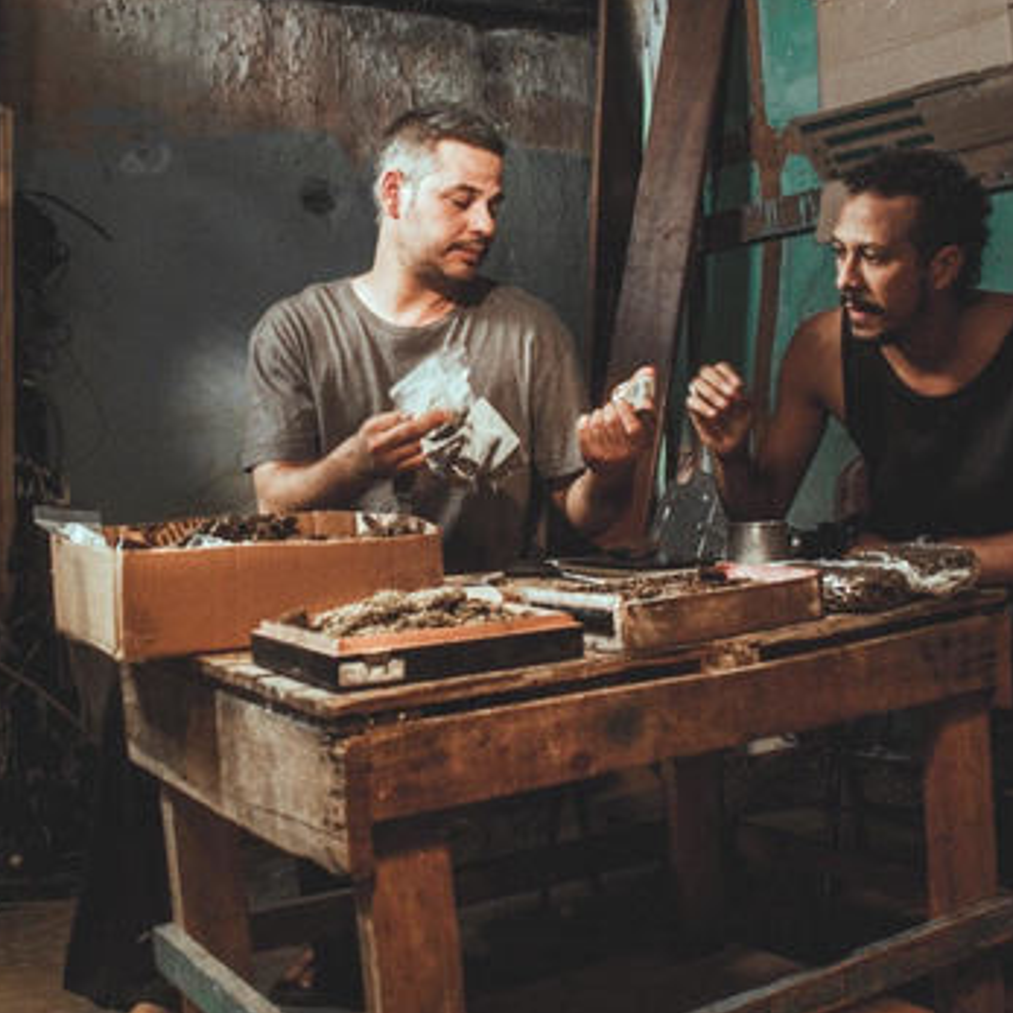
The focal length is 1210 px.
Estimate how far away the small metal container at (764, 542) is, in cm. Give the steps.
Opposite edges: (726, 544), (794, 540)
Actual span: about 12.2 cm
Span in the image = sqrt((794 - 726)^2 + (544 - 540)^2) = 68 px
Distance from the camera = focal length * actual span / span in the image = 1210 * 12.2 / 68 = 217.1 cm
